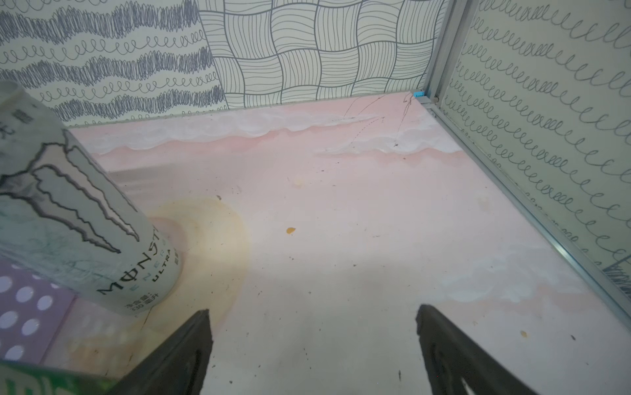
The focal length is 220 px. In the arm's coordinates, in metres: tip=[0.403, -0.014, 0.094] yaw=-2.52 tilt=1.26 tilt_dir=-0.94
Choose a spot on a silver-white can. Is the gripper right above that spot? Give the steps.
Silver-white can: at (75, 232)
Going straight down, the gripper lands at: (317, 362)
Offset right in the image ≈ -0.122 m
Offset up in the image ≈ 0.034 m
Image right, in the arm's axes = (cos(yaw), sin(yaw)) = (cos(-2.52), sin(-2.52)) = (-0.813, -0.582)
Image up, in the arm's axes = (-sin(yaw), cos(yaw)) = (0.582, -0.813)
Move = offset right × image right + offset up × image up = -0.122 × (-0.813, -0.582) + 0.034 × (0.582, -0.813) = (0.119, 0.043) m
New position = tip + move = (0.403, -0.014) + (0.119, 0.043) = (0.522, 0.029) m
Distance to move = √(0.119² + 0.043²) = 0.127 m
Lined up (within 0.02 m)? 0.127 ≥ 0.02, so no
